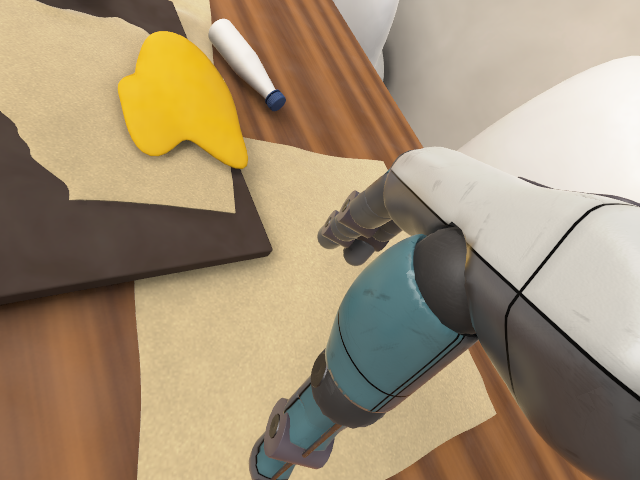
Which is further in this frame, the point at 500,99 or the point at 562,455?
the point at 500,99

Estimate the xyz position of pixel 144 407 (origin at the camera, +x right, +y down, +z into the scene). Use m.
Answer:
(-0.116, 0.111, 0.233)

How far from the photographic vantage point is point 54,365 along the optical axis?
22.1cm

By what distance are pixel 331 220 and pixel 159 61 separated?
0.797 feet

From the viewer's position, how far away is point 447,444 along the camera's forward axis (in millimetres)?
346

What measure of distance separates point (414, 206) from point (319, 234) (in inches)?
5.39

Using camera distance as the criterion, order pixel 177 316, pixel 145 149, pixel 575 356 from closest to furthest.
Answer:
pixel 575 356, pixel 177 316, pixel 145 149

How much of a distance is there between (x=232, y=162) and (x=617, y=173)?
0.893 meters

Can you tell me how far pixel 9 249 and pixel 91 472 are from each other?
0.472ft

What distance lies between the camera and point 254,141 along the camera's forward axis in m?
0.415

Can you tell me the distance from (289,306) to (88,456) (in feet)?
0.575

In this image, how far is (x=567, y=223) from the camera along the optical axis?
7.3cm

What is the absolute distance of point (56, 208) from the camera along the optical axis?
246mm

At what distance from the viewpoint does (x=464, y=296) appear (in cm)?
8.8

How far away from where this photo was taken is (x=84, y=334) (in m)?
0.237

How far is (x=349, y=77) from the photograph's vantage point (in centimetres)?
62.7

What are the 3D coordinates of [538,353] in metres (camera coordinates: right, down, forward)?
(0.041, 0.022, 0.067)

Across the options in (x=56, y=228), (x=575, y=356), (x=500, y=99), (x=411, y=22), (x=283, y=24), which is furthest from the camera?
(x=411, y=22)

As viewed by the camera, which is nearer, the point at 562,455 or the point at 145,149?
the point at 562,455

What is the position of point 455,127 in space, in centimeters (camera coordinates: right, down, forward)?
(49.8, -41.4, 129.7)

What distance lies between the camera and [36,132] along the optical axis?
0.867ft

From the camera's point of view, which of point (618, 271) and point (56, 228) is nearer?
point (618, 271)

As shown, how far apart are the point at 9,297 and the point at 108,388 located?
8.1 cm
